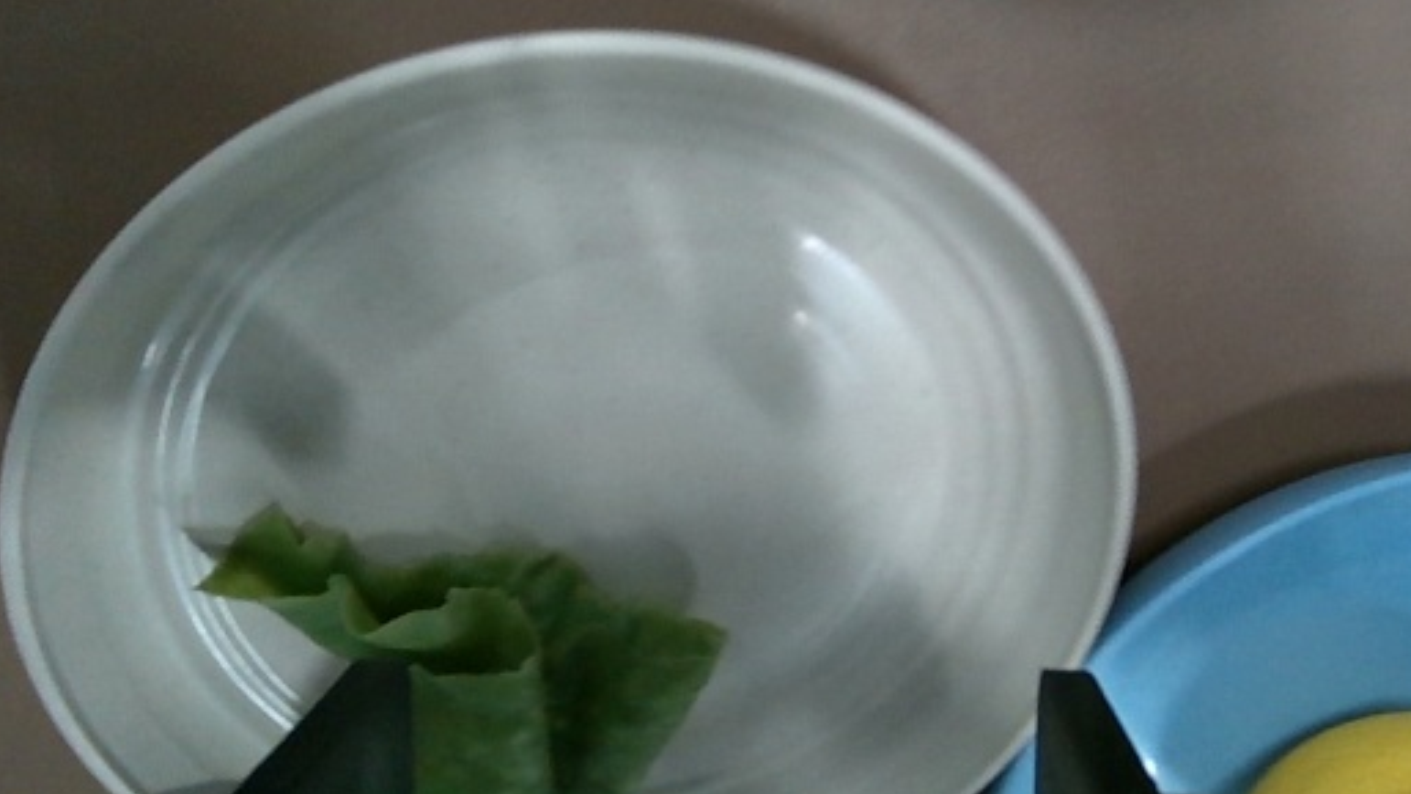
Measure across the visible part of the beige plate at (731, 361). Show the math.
True span ≈ 19.2 cm
Edges: (64, 302), (1090, 638)
Span in pixels = √((1090 - 64)² + (638 - 302)²) = 1080 px
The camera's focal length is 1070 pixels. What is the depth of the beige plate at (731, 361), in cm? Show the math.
Distance from the camera = focal length × true span / span in pixels = 1070 × 19.2 / 1080 = 19.0 cm
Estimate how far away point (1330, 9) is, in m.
0.200
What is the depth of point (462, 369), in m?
0.195
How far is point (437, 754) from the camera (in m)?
0.204
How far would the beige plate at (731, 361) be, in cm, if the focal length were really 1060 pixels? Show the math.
Distance from the camera = focal length × true span / span in pixels = 1060 × 19.2 / 1080 = 18.8 cm
